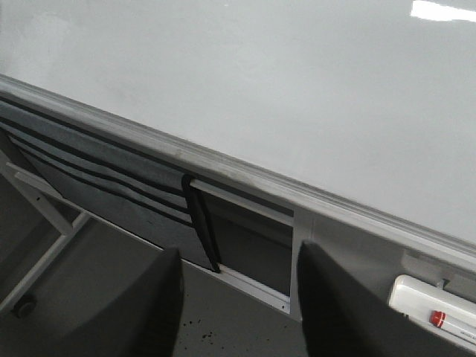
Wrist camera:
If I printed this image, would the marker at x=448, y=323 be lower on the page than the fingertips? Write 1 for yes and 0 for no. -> 1
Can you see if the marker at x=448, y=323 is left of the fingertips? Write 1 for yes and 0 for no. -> 0
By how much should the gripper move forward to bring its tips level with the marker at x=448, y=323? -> 17.1 centimetres
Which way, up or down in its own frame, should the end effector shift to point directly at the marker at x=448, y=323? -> down
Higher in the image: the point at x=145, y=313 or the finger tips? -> the finger tips
